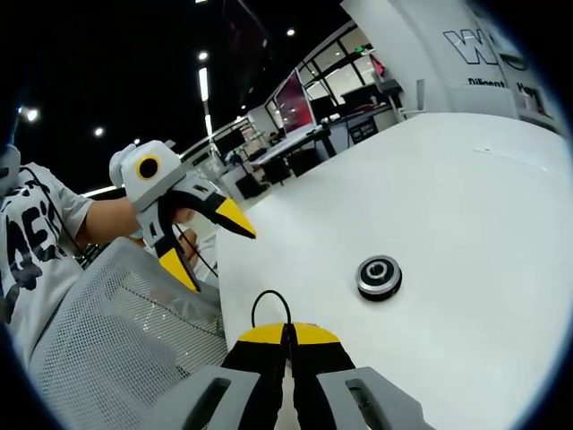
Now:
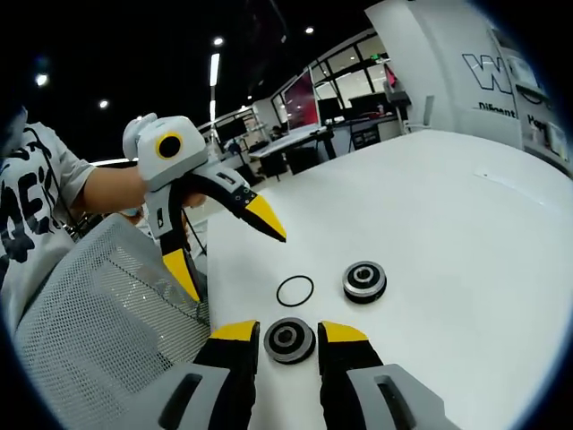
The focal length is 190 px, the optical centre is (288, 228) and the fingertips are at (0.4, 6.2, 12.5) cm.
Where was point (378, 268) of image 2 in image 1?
[391, 261]
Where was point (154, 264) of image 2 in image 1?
[166, 284]
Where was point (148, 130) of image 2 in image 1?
[128, 158]
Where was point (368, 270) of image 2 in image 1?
[381, 264]
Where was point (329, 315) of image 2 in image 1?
[345, 317]
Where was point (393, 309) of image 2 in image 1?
[411, 303]
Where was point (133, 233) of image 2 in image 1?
[142, 255]
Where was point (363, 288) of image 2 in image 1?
[378, 285]
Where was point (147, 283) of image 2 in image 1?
[161, 304]
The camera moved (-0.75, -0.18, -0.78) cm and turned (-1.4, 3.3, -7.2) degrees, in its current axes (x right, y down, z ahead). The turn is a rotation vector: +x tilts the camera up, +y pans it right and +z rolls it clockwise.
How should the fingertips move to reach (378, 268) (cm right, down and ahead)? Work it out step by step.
Same point in image 1: (391, 261)
Lens distortion: too large to triangulate
Depth: about 16.3 cm
Right of the camera: about 8.5 cm
Down from the camera: about 3.8 cm
From the fingertips = (right, down, depth) - fingertips = (8.5, 3.8, 16.3) - (0.4, 6.2, 12.5) = (8.1, -2.4, 3.8) cm
Between the fingers? no
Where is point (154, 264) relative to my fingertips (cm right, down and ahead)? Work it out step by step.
Same point in image 1: (166, 284)
Lens distortion: too large to triangulate
Depth: about 22.1 cm
Right of the camera: about -19.3 cm
Down from the camera: about 5.2 cm
From the fingertips = (right, down, depth) - fingertips = (-19.3, 5.2, 22.1) - (0.4, 6.2, 12.5) = (-19.7, -1.0, 9.6) cm
Between the fingers? no
